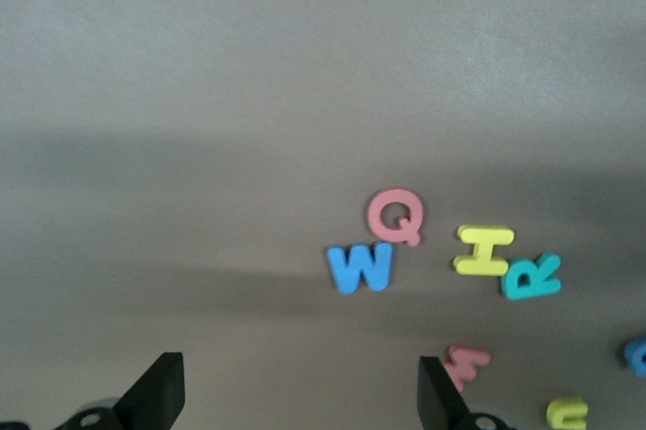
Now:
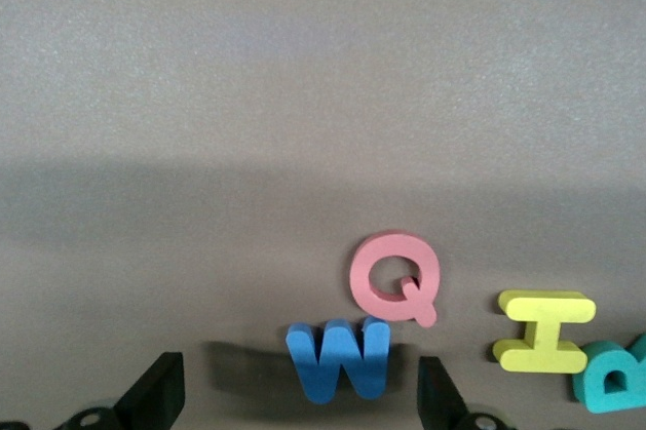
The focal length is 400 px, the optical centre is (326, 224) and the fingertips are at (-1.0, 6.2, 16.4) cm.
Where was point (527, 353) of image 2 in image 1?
[472, 263]
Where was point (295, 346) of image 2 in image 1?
[332, 258]
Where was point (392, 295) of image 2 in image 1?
[394, 226]
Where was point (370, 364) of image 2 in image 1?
[379, 269]
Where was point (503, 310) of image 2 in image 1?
[459, 236]
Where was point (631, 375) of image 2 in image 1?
[533, 276]
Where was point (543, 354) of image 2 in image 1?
[482, 263]
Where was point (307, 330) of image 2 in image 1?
[340, 248]
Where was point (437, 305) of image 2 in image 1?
[420, 233]
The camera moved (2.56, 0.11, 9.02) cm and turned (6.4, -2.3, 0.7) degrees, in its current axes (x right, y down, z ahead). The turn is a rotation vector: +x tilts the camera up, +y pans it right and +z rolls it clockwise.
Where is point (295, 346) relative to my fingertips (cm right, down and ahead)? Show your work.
In image 1: (332, 258)
Lens distortion: small
With the camera's turn undone = (332, 258) rotated by (-6.4, 2.3, -0.7) degrees = (349, 304)
Parallax in x = 349 - 295 = 54 px
Pixels from centre = 349 - 326 = 23 px
Depth = (focal length · move right - pixels from centre · move ahead) / parallax = (400 · 2.56 - 23 · 9.02) / 54 = (1024 - 207.46) / 54 = 816.54 / 54 = 15.1 cm
Right of the camera = (x - centre x) · depth / focal length = (295 - 326) · 15.1 / 400 = -1.2 cm
Down from the camera = (y - centre y) · depth / focal length = (346 - 224) · 15.1 / 400 = 4.6 cm
Offset = (right, down, depth) - fingertips = (-1.2, 4.6, 15.1) - (-1.0, 6.2, 16.4) = (-0.2, -1.6, -1.3) cm
Between the fingers? maybe
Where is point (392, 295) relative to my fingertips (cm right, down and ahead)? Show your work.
In image 1: (394, 226)
Lens distortion: small
With the camera's turn undone = (394, 226) rotated by (-6.4, 2.3, -0.7) degrees = (411, 270)
Parallax in y = 270 - 295 = -25 px
Pixels from centre = 270 - 224 = 46 px
Depth = (focal length · move down - pixels from centre · move ahead) / parallax = (400 · 0.11 - 46 · 9.02) / (-25) = (44 - 414.92) / (-25) = -370.92 / (-25) = 14.8 cm
Right of the camera = (x - centre x) · depth / focal length = (392 - 326) · 14.8 / 400 = 2.4 cm
Down from the camera = (y - centre y) · depth / focal length = (295 - 224) · 14.8 / 400 = 2.6 cm
Offset = (right, down, depth) - fingertips = (2.4, 2.6, 14.8) - (-1.0, 6.2, 16.4) = (3.4, -3.6, -1.6) cm
Between the fingers? no
